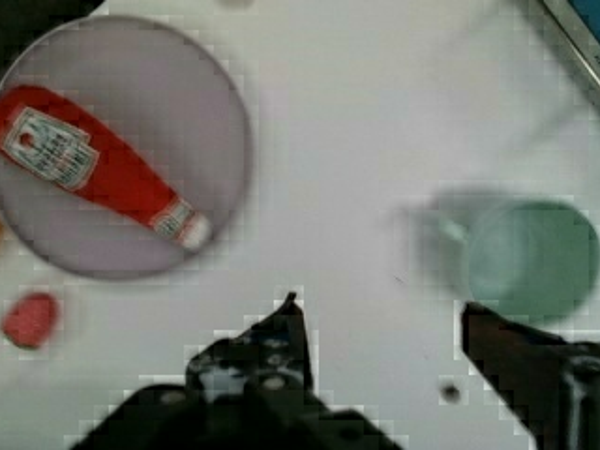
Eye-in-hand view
Where in the image can you see a green cup?
Answer:
(x=533, y=257)
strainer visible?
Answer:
No.
